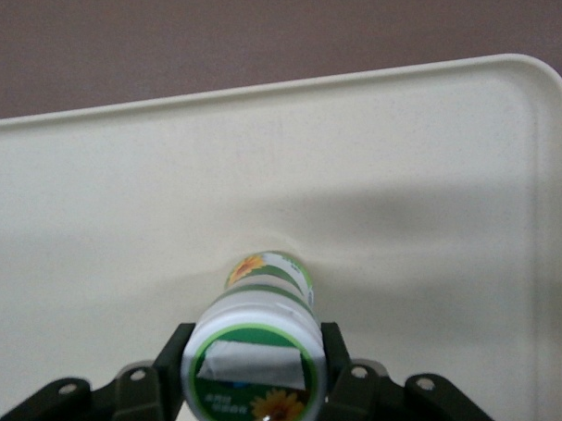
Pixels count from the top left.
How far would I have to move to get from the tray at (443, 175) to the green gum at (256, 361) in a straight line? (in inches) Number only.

5.6

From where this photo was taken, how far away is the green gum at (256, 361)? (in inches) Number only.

4.8

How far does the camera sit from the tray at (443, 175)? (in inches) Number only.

7.7

